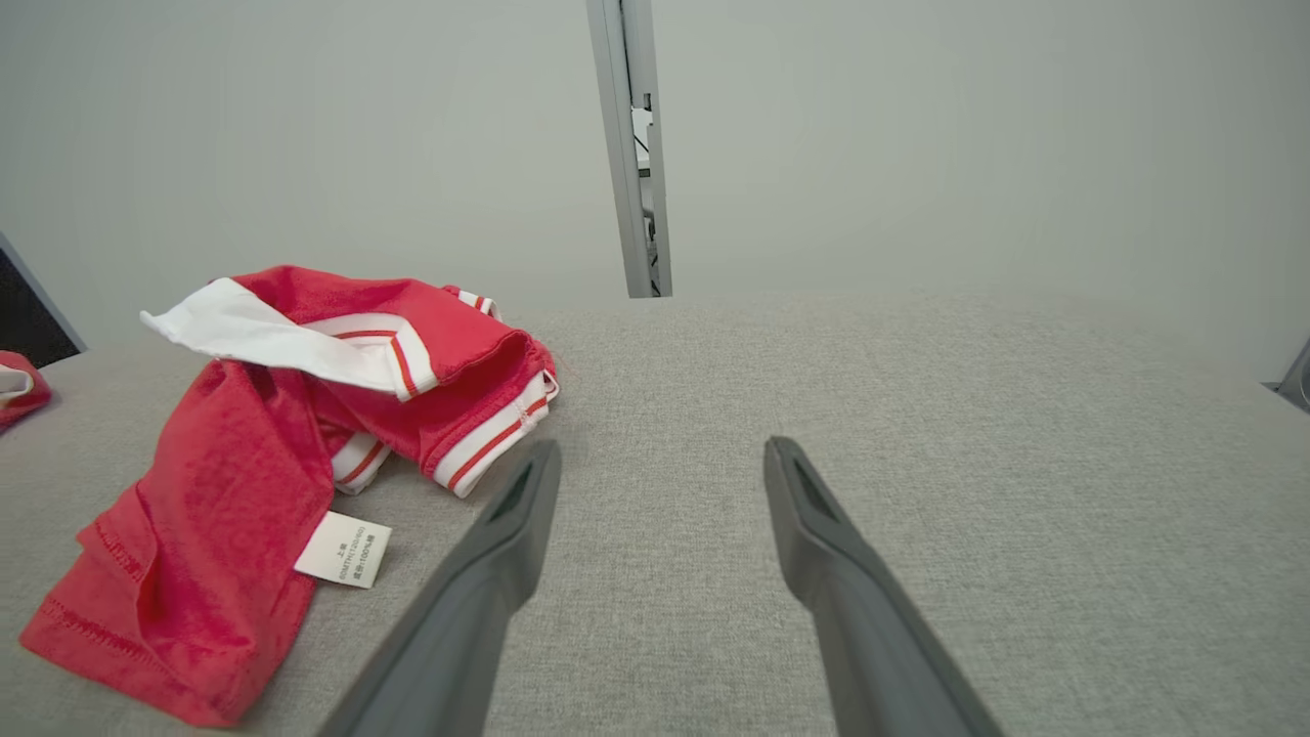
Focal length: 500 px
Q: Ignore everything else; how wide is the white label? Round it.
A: 3 centimetres.
